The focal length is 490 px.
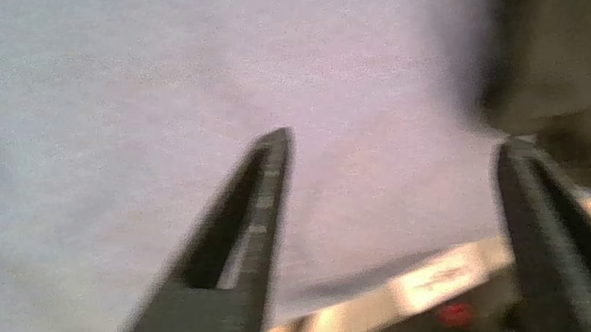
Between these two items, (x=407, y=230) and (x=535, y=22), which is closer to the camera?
(x=535, y=22)

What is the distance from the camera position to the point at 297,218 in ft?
0.836

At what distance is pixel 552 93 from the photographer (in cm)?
23.2

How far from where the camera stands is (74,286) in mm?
241

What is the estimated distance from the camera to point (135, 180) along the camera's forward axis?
0.235m

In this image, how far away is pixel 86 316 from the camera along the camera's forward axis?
0.809 feet

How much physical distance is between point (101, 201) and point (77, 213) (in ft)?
0.039

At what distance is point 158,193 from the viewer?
9.36 inches

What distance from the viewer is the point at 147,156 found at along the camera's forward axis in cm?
23.4

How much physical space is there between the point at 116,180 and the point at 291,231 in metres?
0.087

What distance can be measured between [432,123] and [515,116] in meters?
0.043

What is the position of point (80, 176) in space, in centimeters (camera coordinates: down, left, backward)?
(0.5, 9.6, -23.2)

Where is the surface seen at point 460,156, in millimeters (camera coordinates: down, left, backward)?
(-5, -89, -253)

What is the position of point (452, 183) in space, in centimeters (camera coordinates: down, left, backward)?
(0.9, -8.6, -25.8)

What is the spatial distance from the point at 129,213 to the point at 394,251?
14.3 cm

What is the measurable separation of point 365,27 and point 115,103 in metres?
0.123

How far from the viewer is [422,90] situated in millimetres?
245

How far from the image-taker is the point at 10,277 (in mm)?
237

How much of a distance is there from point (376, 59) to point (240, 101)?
0.231 feet
